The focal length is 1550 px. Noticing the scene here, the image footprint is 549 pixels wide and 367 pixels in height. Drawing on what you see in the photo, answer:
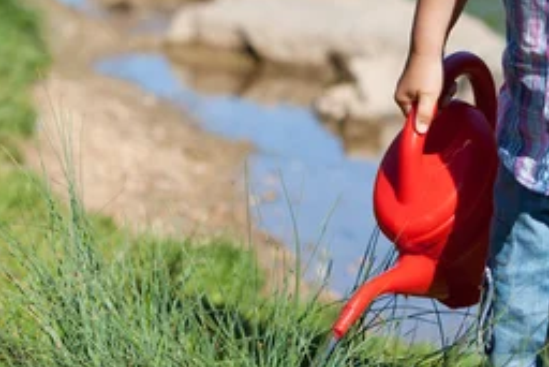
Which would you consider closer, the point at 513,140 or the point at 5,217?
the point at 513,140

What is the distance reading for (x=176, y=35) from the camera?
7.22 metres

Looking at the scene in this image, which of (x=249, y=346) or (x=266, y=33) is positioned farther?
(x=266, y=33)

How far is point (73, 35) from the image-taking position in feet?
23.6

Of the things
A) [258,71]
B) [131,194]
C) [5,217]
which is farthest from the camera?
[258,71]

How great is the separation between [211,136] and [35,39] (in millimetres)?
742

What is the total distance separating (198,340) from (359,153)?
3.34m

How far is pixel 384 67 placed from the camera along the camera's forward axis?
20.2 feet

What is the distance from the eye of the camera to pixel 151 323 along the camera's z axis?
225 cm

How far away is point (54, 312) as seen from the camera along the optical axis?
87.5 inches

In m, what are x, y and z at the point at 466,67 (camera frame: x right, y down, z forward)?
(0.29, -0.17, 2.31)

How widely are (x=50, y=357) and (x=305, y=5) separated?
17.2 feet

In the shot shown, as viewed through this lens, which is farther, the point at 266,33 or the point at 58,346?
the point at 266,33

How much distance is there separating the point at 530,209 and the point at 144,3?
6490 millimetres

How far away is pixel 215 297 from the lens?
3.03 m

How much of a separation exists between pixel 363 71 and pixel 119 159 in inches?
59.2

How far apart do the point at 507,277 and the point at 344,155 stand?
3.33 m

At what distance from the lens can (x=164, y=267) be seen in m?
2.35

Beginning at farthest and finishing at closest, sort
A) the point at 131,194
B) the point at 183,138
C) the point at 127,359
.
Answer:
1. the point at 183,138
2. the point at 131,194
3. the point at 127,359

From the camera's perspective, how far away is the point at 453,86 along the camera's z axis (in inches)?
93.3

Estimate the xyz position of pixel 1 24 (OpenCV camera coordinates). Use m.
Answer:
(-0.95, -0.55, 5.50)

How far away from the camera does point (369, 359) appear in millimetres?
2214

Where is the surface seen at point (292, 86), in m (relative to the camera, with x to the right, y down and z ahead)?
(0.08, -0.41, 6.63)
